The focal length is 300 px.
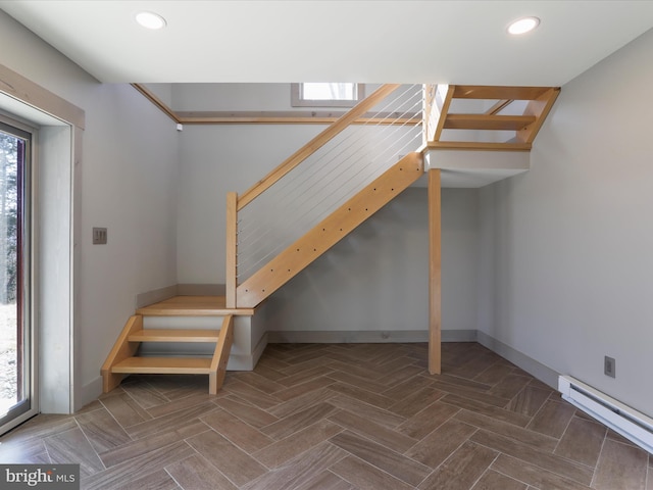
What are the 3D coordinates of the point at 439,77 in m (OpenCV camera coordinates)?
(0.84, -1.25, 2.20)

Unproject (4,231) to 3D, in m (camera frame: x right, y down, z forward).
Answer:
(-1.98, -0.08, 1.82)

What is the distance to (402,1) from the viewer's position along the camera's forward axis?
148cm

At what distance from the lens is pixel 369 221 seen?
360 centimetres

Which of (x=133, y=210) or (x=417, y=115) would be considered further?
(x=417, y=115)

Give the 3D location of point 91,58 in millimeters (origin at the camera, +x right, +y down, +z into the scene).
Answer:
(-1556, -1232, 1957)

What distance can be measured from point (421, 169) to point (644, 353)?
6.56 feet

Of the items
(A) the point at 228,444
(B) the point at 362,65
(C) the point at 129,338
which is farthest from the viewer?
(C) the point at 129,338

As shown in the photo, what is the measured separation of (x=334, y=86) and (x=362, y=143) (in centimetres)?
85

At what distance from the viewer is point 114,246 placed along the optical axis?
2453 mm

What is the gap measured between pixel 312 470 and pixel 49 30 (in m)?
2.80

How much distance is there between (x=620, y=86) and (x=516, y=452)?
92.4 inches

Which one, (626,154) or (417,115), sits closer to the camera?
(626,154)

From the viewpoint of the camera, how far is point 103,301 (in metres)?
2.30

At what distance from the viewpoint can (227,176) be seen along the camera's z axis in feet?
11.8

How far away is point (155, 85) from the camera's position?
3.18 metres

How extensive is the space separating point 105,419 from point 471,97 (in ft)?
12.1

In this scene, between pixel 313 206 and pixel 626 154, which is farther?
pixel 313 206

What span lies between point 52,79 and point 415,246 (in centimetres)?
348

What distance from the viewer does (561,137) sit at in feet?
7.75

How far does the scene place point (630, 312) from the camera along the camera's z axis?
1.85m

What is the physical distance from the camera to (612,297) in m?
1.96

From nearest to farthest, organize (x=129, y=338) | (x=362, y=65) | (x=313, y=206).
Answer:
1. (x=362, y=65)
2. (x=129, y=338)
3. (x=313, y=206)
